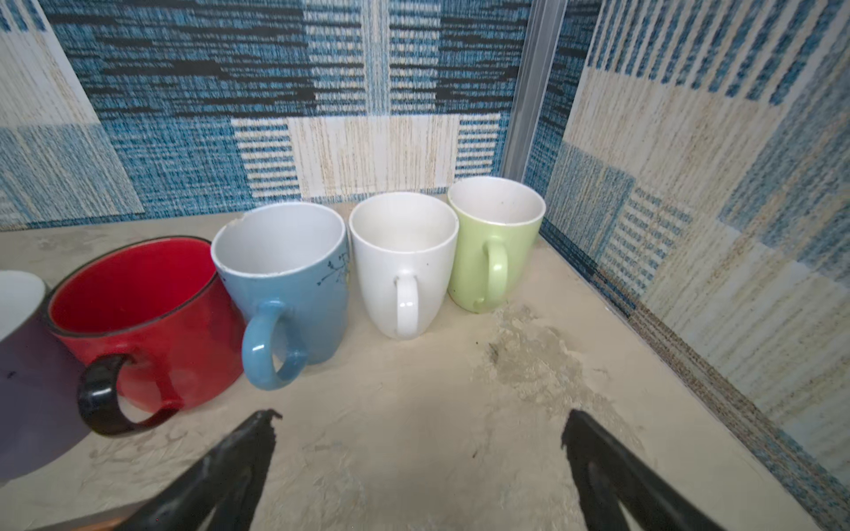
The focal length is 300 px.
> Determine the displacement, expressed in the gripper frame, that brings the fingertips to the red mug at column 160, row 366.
left by 15.0 cm / down by 4.2 cm / forward by 7.0 cm
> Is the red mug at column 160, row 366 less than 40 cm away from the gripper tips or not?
yes
